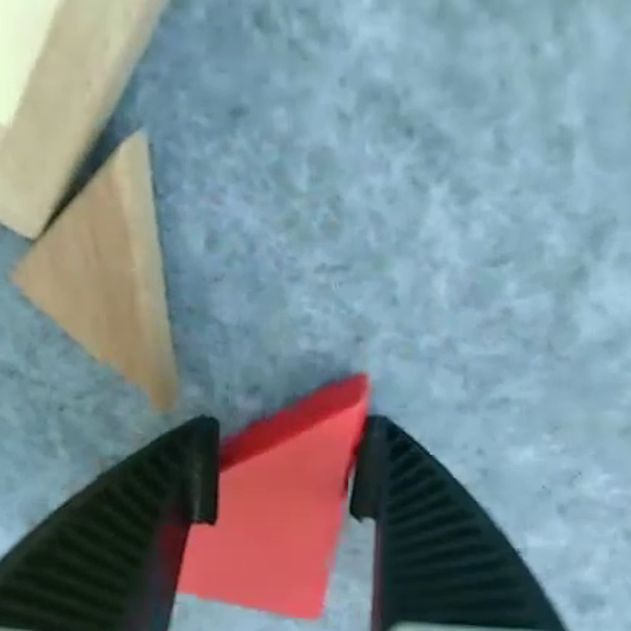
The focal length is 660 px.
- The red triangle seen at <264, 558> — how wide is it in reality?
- 2 cm
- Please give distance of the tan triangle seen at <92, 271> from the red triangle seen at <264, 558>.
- 7 cm
